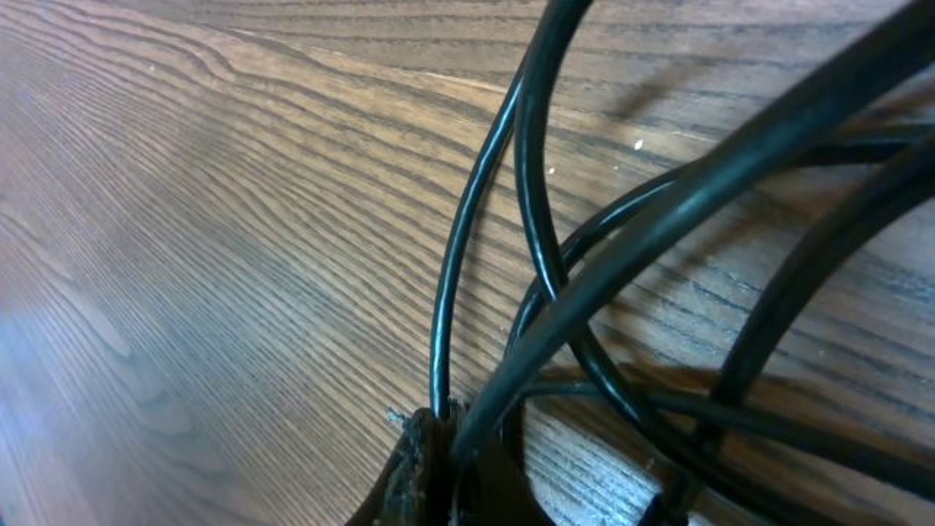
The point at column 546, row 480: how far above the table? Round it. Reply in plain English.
Relative to the table, the height of the point at column 546, row 480 is 0 cm.
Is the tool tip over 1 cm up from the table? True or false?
true
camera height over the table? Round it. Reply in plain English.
The lens's height over the table is 10 cm.
